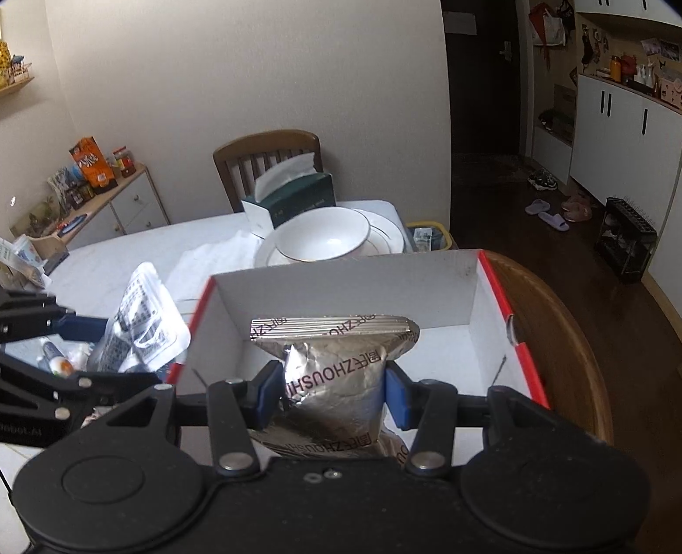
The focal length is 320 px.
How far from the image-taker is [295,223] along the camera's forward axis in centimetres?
42.0

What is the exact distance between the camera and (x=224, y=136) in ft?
3.766

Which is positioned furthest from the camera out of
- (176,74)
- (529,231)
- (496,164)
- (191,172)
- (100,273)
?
(496,164)

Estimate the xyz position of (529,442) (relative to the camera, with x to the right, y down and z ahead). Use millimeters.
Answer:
(41, 35, 54)

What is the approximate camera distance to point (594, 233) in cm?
162.9

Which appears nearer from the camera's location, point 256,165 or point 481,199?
point 256,165

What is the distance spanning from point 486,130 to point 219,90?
2.352m

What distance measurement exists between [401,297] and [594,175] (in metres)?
2.165

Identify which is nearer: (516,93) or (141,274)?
(141,274)

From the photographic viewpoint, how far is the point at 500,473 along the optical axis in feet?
0.155

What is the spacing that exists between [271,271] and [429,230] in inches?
45.17

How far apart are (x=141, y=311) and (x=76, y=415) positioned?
78mm

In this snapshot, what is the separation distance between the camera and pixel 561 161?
78.34 inches

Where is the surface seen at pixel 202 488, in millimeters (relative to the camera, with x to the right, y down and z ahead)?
(-24, 37, 45)

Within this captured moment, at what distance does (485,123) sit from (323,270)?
2.835 metres

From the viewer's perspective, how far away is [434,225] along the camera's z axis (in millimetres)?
1364

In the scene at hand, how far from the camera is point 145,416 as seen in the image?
7.1cm

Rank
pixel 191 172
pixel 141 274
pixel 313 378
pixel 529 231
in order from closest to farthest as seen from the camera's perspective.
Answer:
pixel 313 378, pixel 141 274, pixel 191 172, pixel 529 231

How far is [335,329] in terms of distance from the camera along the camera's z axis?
148 mm

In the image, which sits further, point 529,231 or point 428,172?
point 529,231

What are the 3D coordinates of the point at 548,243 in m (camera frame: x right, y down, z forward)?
(1.217, -0.207, 1.629)

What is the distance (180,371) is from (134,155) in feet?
4.478

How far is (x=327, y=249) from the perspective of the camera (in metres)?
0.410
